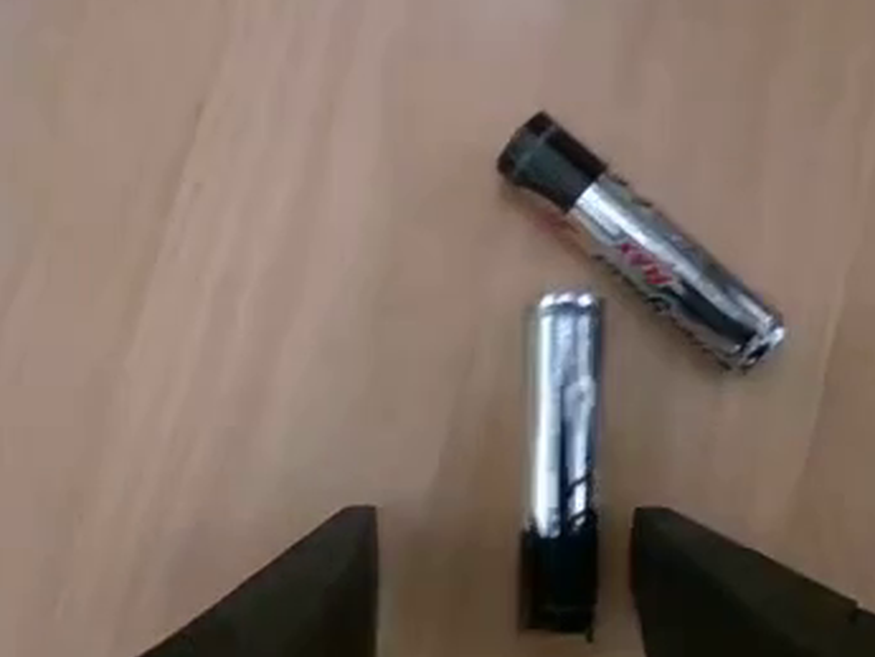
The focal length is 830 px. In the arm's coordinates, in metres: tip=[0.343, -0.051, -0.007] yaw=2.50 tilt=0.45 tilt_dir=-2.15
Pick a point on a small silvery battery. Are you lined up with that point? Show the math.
Small silvery battery: pixel (566, 447)
Spot straight below the gripper: (521, 547)
Offset right in the image ~ 0.005 m
Offset up in the image ~ 0.013 m
Image right, in the arm's axes = (cos(yaw), sin(yaw)) = (cos(2.50), sin(2.50)) = (-0.801, 0.598)
Image up, in the arm's axes = (-sin(yaw), cos(yaw)) = (-0.598, -0.801)
Move = offset right * image right + offset up * image up = 0.005 * (-0.801, 0.598) + 0.013 * (-0.598, -0.801) = (-0.012, -0.007) m
Target = tip + move = (0.343, -0.051) + (-0.012, -0.007) = (0.331, -0.058) m
Length of the move = sqrt((-0.012)**2 + (-0.007)**2) = 0.014 m
Lined up (within 0.02 m)? 0.014 < 0.02, so yes
